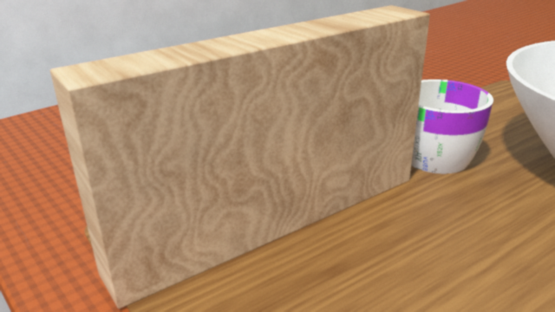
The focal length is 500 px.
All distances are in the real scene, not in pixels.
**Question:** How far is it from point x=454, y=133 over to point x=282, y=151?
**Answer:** Approx. 15.4 centimeters.

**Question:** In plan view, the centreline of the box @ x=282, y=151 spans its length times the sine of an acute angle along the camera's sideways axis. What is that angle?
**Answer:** Approx. 56 deg.

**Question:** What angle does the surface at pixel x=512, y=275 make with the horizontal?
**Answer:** Approx. 0 deg.

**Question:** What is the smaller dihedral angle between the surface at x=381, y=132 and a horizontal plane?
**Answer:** Approx. 90 deg.

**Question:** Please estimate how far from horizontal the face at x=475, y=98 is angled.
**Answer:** Approx. 89 deg.

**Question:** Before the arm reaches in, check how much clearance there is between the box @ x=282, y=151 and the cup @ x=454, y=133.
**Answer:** Approx. 1.2 centimeters.

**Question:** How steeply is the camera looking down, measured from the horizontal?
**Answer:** Approx. 28 deg.

